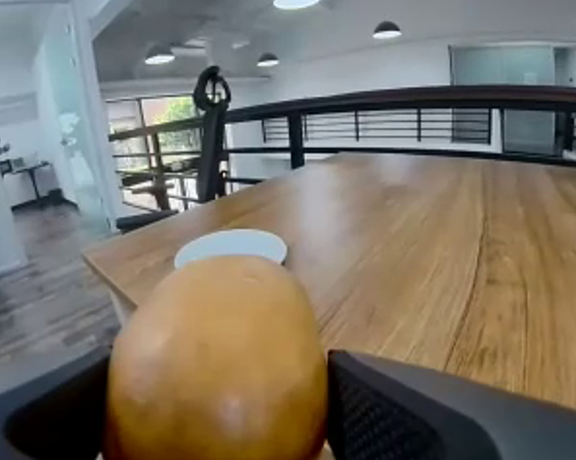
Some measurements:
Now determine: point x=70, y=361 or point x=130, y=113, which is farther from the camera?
point x=130, y=113
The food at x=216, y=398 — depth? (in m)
0.06
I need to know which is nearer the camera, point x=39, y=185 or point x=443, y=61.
point x=39, y=185
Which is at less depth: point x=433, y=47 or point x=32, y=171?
point x=32, y=171
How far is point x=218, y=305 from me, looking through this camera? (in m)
0.08
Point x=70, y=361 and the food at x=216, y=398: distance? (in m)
0.04
